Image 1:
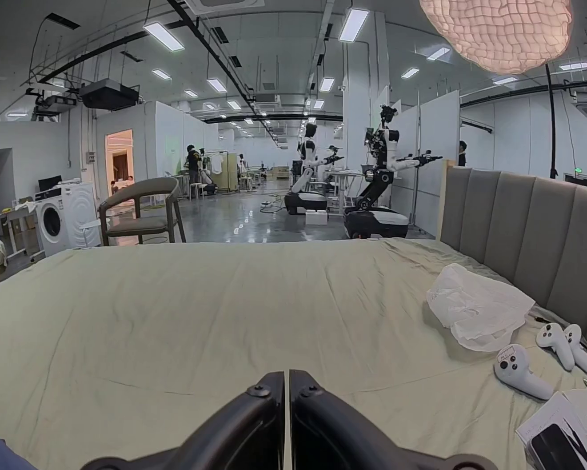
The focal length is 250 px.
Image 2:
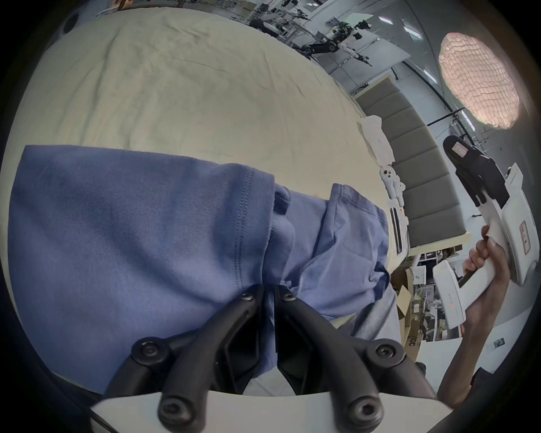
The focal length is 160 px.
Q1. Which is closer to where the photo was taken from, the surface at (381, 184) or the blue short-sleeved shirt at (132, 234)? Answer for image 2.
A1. The blue short-sleeved shirt at (132, 234)

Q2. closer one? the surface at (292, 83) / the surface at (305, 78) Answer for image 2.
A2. The surface at (292, 83)

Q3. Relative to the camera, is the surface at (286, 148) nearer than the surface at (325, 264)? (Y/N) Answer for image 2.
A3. N

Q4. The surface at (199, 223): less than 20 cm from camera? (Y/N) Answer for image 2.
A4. Y

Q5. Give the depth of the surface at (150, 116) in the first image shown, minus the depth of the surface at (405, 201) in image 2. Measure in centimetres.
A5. 536.6 cm

